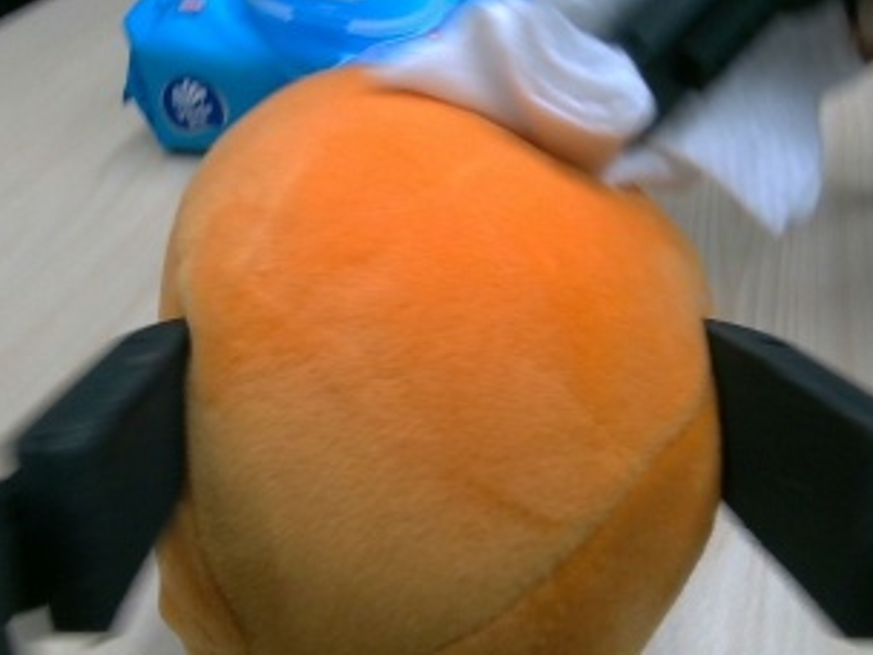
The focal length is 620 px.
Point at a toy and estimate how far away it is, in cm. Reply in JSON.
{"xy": [426, 397], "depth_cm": 7.2}
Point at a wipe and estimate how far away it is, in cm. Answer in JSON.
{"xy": [526, 76], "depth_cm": 9.6}
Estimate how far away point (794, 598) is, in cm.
15.4
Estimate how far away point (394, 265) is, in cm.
7.7
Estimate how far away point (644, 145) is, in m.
0.109
